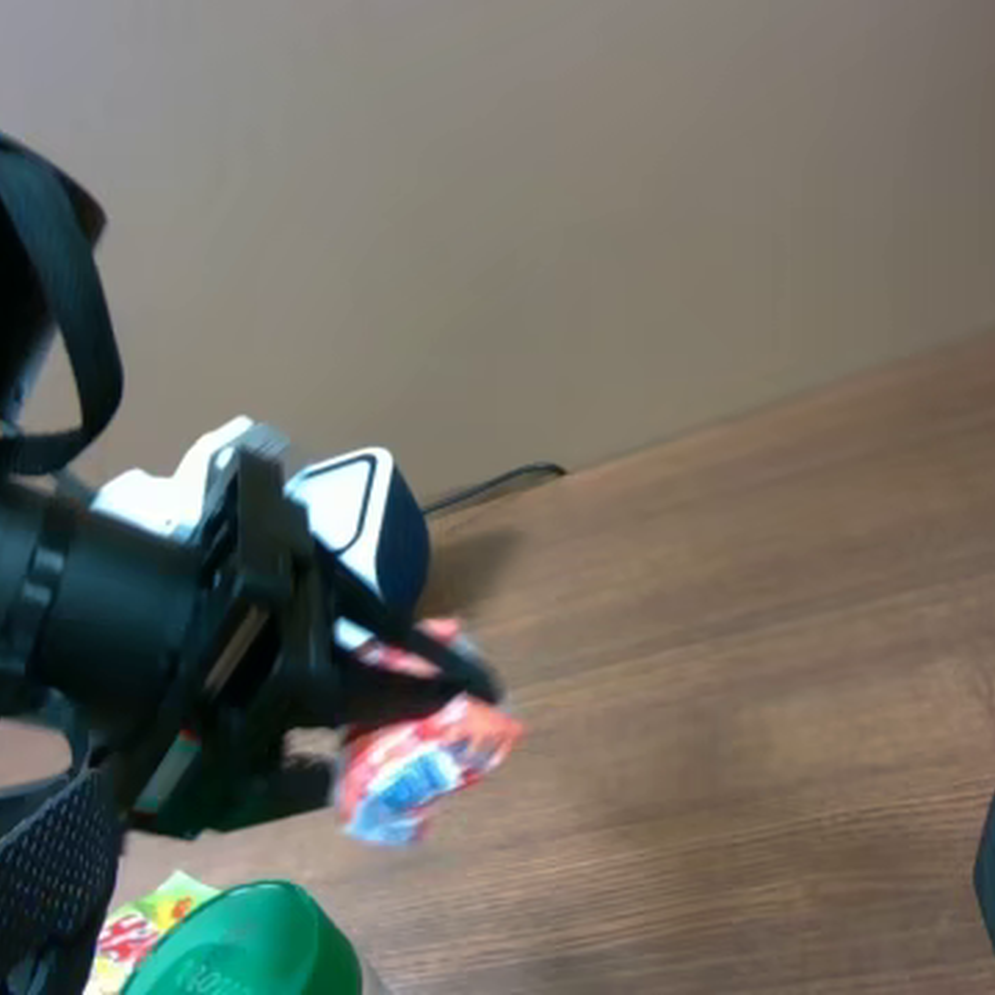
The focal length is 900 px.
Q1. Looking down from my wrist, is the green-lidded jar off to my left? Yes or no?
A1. Yes

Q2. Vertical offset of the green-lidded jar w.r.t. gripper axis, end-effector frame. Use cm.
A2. Down 13.9 cm

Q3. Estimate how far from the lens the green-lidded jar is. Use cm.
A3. 24.0 cm

